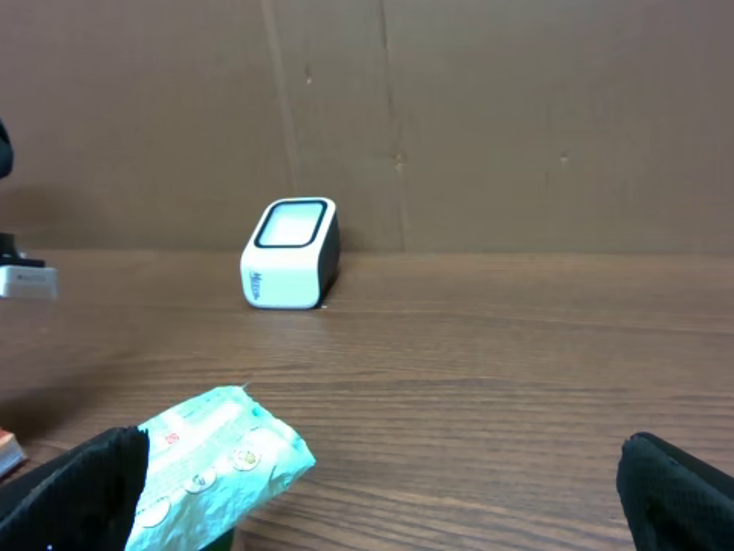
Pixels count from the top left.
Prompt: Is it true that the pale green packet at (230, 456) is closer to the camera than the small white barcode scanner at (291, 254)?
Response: Yes.

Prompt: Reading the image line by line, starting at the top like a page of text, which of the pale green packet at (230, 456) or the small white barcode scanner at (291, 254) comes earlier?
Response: The small white barcode scanner.

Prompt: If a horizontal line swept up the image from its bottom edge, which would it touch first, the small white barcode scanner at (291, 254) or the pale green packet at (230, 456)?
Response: The pale green packet.

